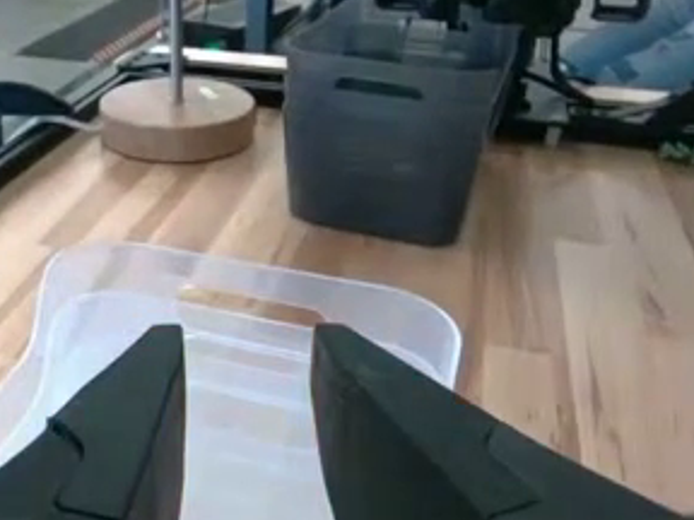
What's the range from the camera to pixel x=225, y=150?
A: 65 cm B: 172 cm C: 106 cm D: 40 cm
A

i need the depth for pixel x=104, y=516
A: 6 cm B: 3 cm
A

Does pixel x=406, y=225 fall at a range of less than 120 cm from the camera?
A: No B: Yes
B

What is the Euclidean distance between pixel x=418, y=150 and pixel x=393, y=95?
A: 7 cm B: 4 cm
B

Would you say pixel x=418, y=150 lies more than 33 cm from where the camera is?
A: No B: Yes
B

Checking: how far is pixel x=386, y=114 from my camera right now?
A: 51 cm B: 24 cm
A

